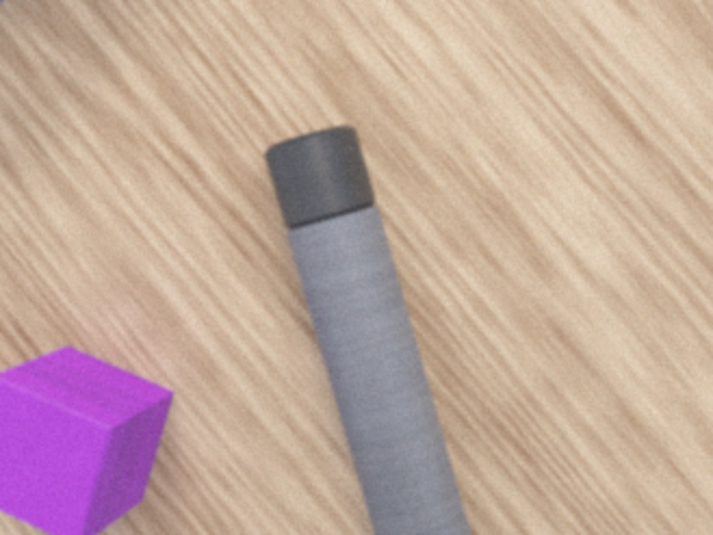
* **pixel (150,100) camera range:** 19 centimetres.
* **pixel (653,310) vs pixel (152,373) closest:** Pixel (653,310).
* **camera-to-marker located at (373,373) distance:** 17 centimetres.
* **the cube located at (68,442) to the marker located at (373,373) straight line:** 6 centimetres.
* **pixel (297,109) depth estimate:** 18 centimetres.
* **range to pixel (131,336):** 20 centimetres.
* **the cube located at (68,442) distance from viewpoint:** 18 centimetres.
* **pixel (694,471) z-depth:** 17 centimetres.
